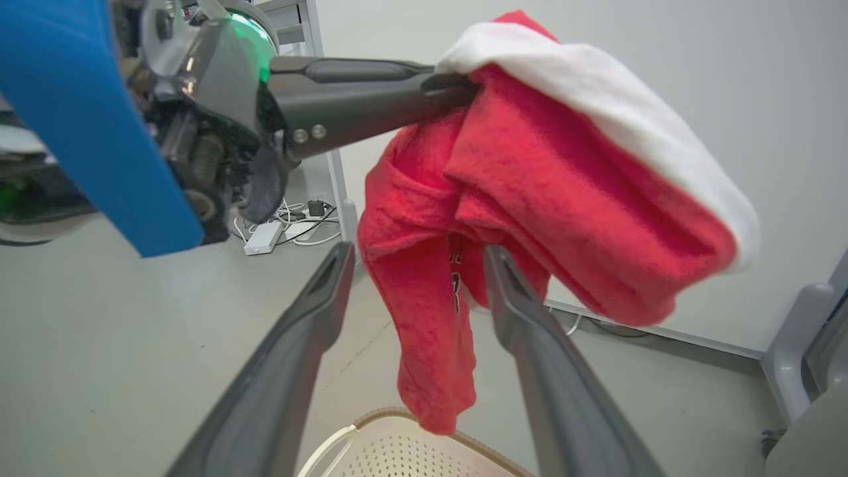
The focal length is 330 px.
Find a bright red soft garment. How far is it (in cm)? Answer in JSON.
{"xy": [564, 171], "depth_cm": 9.0}
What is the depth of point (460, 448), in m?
0.41
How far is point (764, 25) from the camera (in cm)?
39.0
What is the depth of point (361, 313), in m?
0.85
